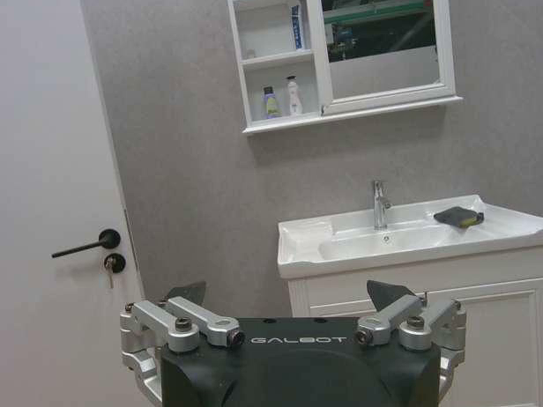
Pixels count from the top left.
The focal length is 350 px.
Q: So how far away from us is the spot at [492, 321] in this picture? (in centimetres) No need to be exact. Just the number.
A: 65
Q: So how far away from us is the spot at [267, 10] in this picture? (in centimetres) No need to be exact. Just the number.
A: 99
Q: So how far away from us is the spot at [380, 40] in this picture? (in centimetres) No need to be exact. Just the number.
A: 75
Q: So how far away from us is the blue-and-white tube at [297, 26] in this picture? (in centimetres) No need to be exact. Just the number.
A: 98
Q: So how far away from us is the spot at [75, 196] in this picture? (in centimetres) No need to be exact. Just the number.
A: 65
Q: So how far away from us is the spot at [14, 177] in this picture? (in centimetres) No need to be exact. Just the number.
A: 62
